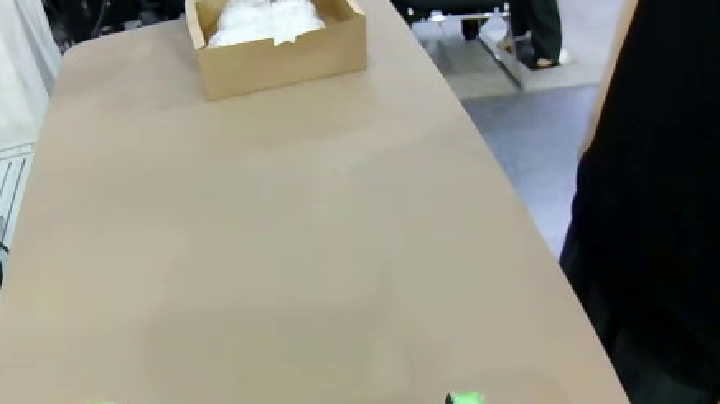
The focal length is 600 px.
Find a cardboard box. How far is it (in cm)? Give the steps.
Position in the image: (234, 70)
Edges: (192, 43), (359, 9)
Span in the image = sqrt((359 - 192)^2 + (43 - 9)^2) = 170 px
Actual span: about 23.6 cm
Distance from the camera = focal length * actual span / span in the image = 600 * 23.6 / 170 = 83.3 cm
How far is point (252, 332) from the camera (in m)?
0.559
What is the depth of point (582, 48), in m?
2.526
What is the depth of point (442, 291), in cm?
56.3
